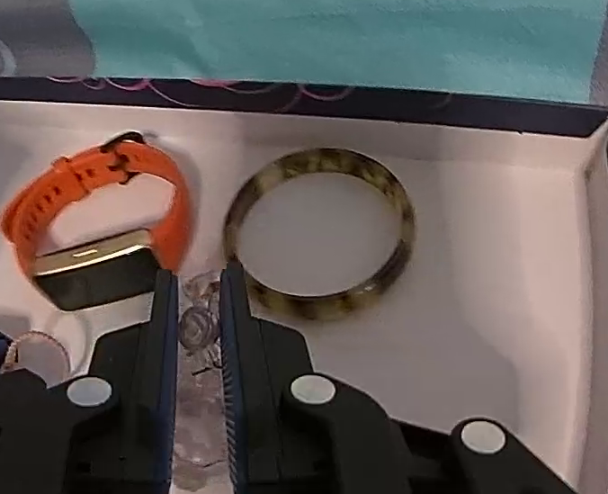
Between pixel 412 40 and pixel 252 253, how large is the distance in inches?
4.58

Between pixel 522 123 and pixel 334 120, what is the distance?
6.4 centimetres

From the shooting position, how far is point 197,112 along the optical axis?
197 mm

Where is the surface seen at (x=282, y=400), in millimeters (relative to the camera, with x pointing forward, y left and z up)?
(83, 3, -24)

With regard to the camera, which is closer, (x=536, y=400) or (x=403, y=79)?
(x=536, y=400)

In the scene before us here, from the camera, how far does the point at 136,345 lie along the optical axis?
3.60 inches

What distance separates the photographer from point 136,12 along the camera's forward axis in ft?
0.779

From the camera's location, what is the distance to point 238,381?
0.287 ft

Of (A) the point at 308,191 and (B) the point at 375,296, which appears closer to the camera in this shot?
(B) the point at 375,296

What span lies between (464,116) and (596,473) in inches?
4.55

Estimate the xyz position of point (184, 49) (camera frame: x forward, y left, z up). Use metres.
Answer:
(0.249, 0.056, 0.095)

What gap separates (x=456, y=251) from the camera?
17.1 cm

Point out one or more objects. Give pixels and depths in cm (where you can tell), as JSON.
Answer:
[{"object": "brown mottled bangle", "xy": [320, 220]}, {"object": "orange smartwatch", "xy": [102, 210], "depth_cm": 19.9}, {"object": "clear crystal bead bracelet", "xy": [193, 329]}]

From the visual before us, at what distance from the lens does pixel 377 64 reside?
23.3cm

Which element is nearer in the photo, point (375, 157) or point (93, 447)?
point (93, 447)

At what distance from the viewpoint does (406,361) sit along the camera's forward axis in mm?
156

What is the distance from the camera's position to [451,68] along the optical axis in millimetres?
226

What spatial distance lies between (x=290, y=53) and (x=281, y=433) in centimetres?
19.6
